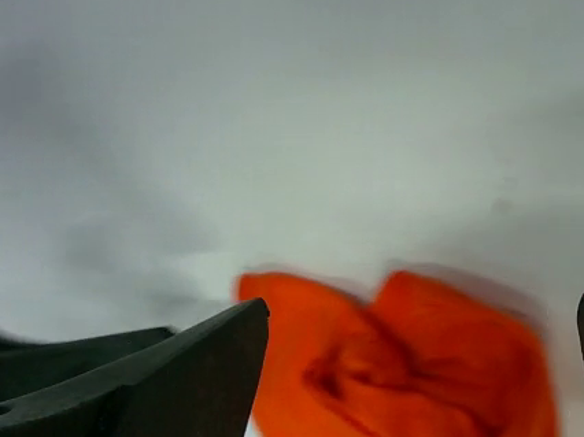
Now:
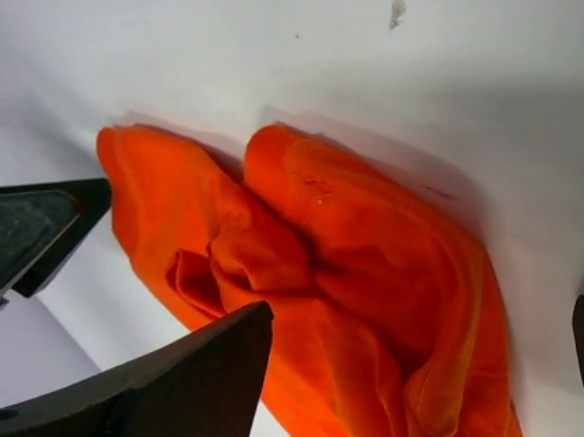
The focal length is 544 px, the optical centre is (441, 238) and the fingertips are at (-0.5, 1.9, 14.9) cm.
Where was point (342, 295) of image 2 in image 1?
[435, 390]
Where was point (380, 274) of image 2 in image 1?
[462, 376]
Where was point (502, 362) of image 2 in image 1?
out of view
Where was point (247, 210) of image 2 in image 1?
[372, 328]
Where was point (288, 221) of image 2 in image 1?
[398, 339]
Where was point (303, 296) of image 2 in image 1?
[408, 390]
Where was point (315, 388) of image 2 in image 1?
out of view
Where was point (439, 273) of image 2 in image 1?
[512, 368]
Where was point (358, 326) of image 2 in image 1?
[453, 409]
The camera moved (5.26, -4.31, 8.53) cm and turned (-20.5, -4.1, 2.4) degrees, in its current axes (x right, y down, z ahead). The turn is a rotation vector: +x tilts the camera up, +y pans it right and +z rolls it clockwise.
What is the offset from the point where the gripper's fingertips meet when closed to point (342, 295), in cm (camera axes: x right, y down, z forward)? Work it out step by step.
Match in image 1: (435, 390)
Lens distortion: small
Without the rotation = (435, 390) rotated by (20.5, 4.1, -2.4) degrees = (476, 191)
Shift in x = 476 − 342 = 134 px
Pixels from centre = 476 − 441 = 35 px
Depth = (focal length × move right − pixels from centre × move ahead) ÷ shift = (544 × 5.26 − 35 × 8.53) ÷ 134 = (2861.44 − 298.55) ÷ 134 = 2562.89 ÷ 134 = 19.1 cm
Right of the camera = (x − centre x) × depth ÷ focal length = (342 − 441) × 19.1 ÷ 544 = -3.5 cm
Down from the camera = (y − centre y) × depth ÷ focal length = (295 − 238) × 19.1 ÷ 544 = 2.0 cm
Offset = (right, down, depth) − fingertips = (-3.5, 2.0, 19.1) − (-0.5, 1.9, 14.9) = (-3.0, 0.1, 4.2) cm
Between the fingers? no
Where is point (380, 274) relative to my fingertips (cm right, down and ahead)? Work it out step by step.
Match in image 1: (462, 376)
Lens distortion: small
Without the rotation = (462, 376) rotated by (20.5, 4.1, -2.4) degrees = (502, 177)
Shift in x = 502 − 380 = 122 px
Pixels from centre = 502 − 441 = 61 px
Depth = (focal length × move right − pixels from centre × move ahead) ÷ shift = (544 × 5.26 − 61 × 8.53) ÷ 122 = (2861.44 − 520.33) ÷ 122 = 2341.11 ÷ 122 = 19.2 cm
Right of the camera = (x − centre x) × depth ÷ focal length = (380 − 441) × 19.2 ÷ 544 = -2.2 cm
Down from the camera = (y − centre y) × depth ÷ focal length = (274 − 238) × 19.2 ÷ 544 = 1.3 cm
Offset = (right, down, depth) − fingertips = (-2.2, 1.3, 19.2) − (-0.5, 1.9, 14.9) = (-1.7, -0.6, 4.3) cm
Between the fingers? no
